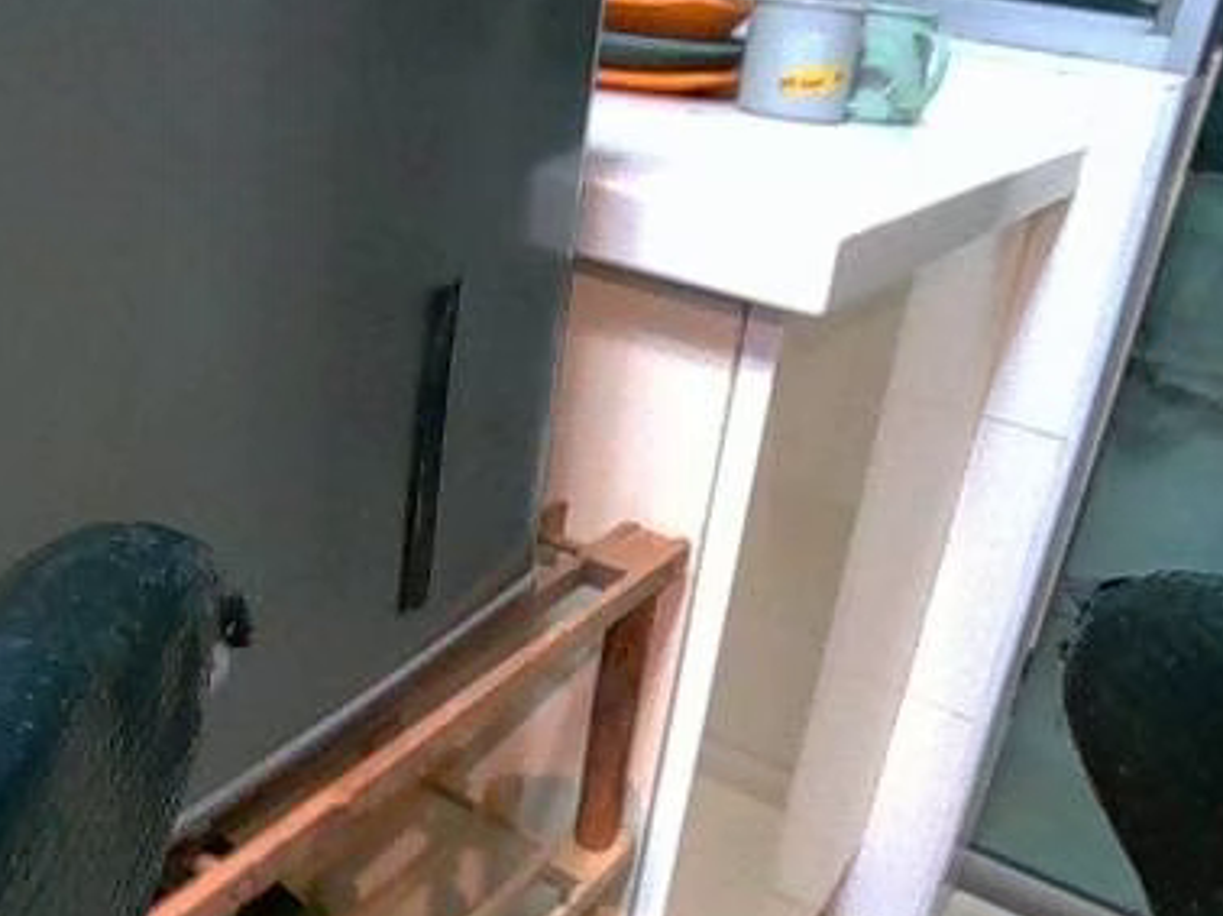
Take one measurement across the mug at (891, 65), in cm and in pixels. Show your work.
Physical size: about 6.2 cm
Edge pixels: (861, 61), (944, 74)
Size in the image = sqrt((944 - 861)^2 + (74 - 61)^2) = 84 px
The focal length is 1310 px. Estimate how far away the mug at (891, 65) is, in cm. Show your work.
Depth = focal length * physical size / size in the image = 1310 * 6.2 / 84 = 96.7 cm
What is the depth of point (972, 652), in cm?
112.5
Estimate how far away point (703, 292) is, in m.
0.60
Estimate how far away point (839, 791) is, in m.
1.03
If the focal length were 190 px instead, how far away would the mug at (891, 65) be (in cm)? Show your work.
Depth = focal length * physical size / size in the image = 190 * 6.2 / 84 = 14.0 cm
